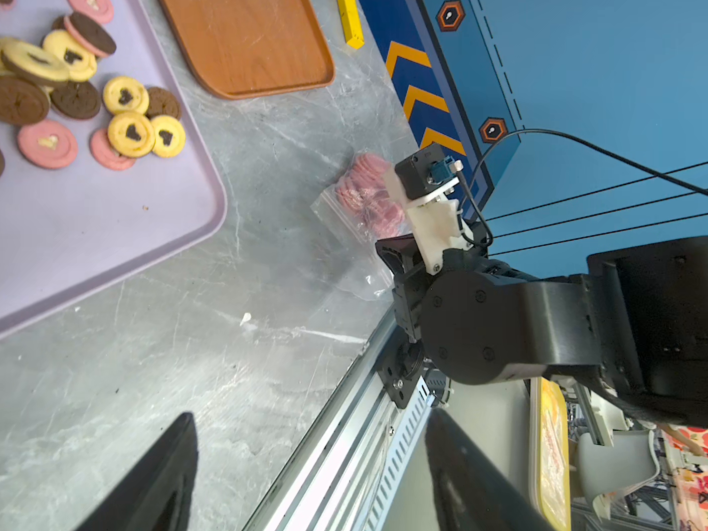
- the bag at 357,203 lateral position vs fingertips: Right 0.049 meters.
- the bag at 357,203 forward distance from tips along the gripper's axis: 0.303 meters.
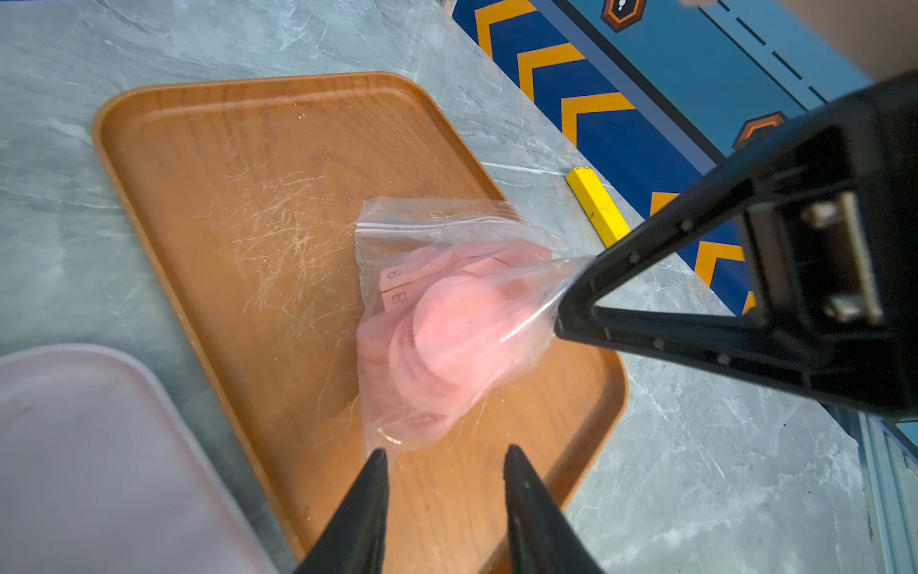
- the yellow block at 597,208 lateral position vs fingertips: Right 0.145 meters.
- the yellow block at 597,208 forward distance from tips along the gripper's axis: 0.248 meters.
